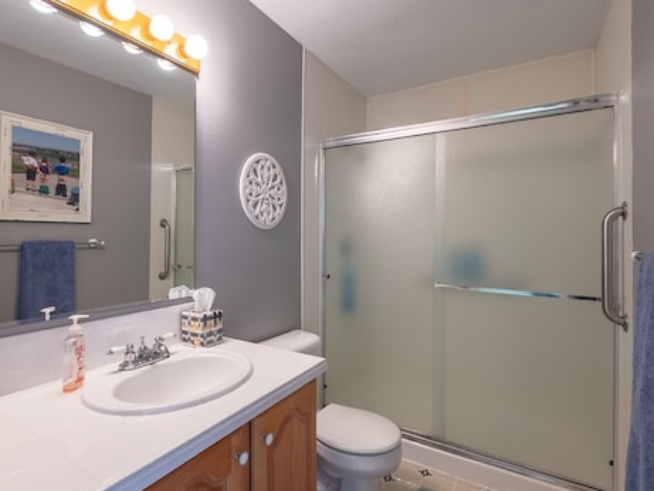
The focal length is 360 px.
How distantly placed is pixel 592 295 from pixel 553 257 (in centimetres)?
22

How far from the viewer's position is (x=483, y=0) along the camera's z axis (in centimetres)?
174

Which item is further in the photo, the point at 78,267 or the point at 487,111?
the point at 487,111

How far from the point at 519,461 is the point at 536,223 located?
3.93 feet

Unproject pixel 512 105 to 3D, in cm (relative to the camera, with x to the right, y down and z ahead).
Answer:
(121, -93, 246)

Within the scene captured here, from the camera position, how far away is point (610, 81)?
5.86 feet

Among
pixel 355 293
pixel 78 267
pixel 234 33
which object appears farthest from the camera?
pixel 355 293

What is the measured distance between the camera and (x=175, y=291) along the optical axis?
4.52ft

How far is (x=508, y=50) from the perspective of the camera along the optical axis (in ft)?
7.27

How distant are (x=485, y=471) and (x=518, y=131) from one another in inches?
67.9

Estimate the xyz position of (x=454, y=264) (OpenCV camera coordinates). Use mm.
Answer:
(681, 100, 2033)

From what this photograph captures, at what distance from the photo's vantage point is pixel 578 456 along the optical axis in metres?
1.83

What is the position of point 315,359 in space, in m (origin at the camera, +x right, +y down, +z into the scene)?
(-0.05, 0.40, 1.28)

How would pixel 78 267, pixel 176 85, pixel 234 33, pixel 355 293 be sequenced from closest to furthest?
pixel 78 267 < pixel 176 85 < pixel 234 33 < pixel 355 293

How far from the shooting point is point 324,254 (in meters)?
2.33

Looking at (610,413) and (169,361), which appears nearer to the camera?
(169,361)

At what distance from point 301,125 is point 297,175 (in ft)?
0.98

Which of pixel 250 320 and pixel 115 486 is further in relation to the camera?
pixel 250 320

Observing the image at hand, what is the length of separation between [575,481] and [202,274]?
6.47 ft

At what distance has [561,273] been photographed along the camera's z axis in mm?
1816

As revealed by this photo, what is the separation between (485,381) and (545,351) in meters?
0.33

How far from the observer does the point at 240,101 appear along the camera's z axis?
64.2 inches

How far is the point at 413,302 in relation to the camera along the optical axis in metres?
2.15
